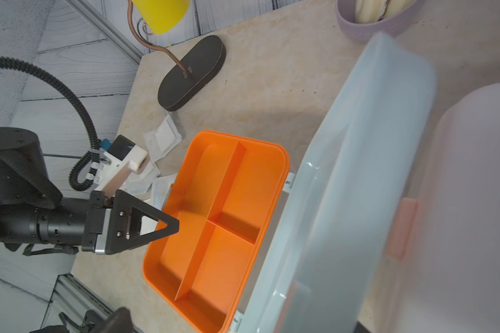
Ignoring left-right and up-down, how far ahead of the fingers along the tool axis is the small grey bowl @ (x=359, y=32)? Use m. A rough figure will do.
Roughly 0.31 m ahead of the tips.
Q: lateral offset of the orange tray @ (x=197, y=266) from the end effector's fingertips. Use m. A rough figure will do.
Roughly 0.05 m to the left.
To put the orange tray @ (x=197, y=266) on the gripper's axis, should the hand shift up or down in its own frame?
Shift down.
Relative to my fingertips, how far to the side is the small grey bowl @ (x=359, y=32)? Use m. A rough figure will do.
Roughly 0.18 m to the right.
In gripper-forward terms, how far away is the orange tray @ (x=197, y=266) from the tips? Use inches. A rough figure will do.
About 6 in, forward only.
